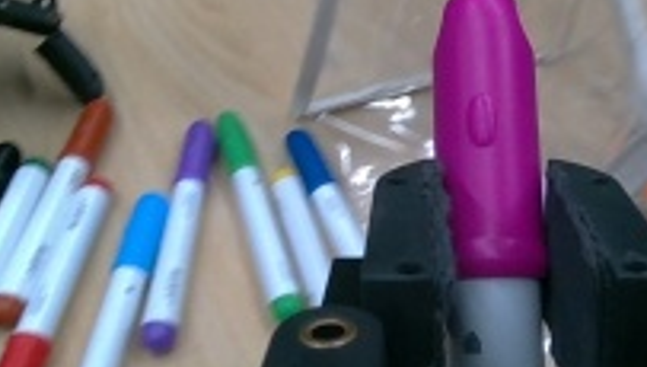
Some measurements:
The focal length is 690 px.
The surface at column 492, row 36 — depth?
Approximately 12.0 cm.
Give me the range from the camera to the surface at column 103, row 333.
Approximately 30.4 cm.
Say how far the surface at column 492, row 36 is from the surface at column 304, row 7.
Approximately 38.7 cm.
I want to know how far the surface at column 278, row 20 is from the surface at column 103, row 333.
Approximately 25.5 cm.
